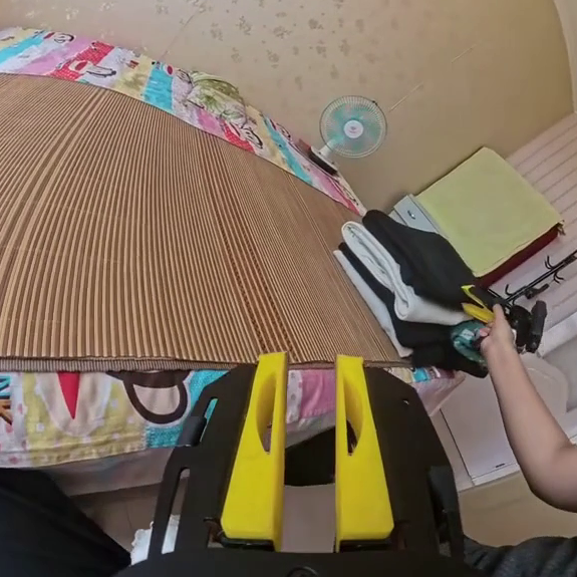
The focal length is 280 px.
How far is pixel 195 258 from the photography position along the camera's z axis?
1.424 ft

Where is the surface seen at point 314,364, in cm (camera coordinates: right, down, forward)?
(4.2, 12.3, 44.9)

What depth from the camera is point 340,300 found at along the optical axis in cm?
67.9

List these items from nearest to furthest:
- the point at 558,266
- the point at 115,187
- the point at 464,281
the point at 115,187 → the point at 464,281 → the point at 558,266

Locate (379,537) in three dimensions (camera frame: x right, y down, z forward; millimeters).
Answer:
(21, 57, 46)

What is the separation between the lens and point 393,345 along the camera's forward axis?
729mm

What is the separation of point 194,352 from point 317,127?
175.1cm

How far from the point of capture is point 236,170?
0.777 meters

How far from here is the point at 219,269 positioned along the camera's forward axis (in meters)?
0.455

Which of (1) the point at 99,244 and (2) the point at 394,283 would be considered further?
(2) the point at 394,283

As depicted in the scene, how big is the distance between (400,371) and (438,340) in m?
0.172

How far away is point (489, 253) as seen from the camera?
179.4 centimetres

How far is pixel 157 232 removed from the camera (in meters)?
0.413

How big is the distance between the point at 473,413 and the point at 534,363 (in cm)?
73.4

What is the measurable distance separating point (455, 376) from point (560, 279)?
1.620 meters

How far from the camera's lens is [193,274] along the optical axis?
1.337 feet

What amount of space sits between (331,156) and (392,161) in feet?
1.929

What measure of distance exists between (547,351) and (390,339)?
75.66 inches

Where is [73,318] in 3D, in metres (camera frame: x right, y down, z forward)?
(-0.218, 0.017, 0.244)

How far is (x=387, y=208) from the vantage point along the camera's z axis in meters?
2.326

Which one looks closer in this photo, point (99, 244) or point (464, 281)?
point (99, 244)

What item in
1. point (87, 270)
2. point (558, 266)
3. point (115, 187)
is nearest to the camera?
point (87, 270)

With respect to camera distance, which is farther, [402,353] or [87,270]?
[402,353]
